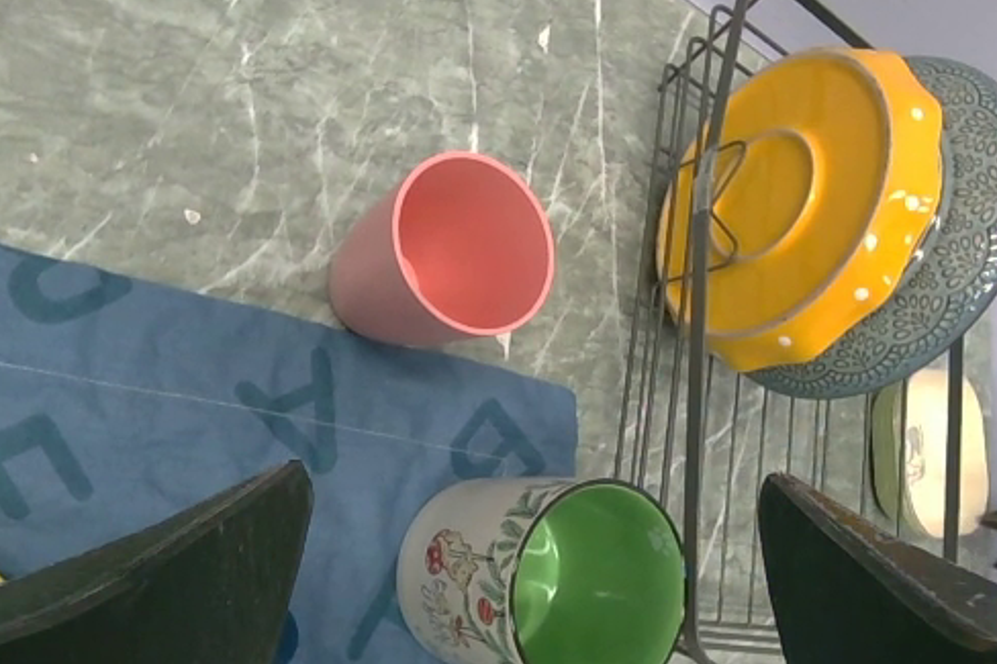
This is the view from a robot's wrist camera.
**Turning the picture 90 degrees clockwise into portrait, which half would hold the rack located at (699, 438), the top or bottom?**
bottom

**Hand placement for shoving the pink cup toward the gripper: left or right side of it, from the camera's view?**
left

